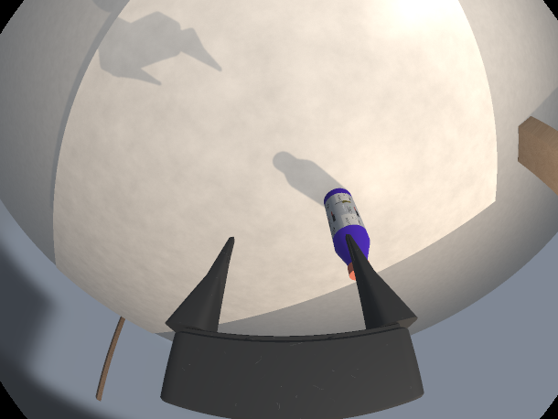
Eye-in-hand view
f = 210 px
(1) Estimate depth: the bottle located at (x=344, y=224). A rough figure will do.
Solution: 28cm.
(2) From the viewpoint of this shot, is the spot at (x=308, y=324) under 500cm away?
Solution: Yes.
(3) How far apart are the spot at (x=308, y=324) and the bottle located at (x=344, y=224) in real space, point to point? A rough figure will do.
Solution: 239cm.
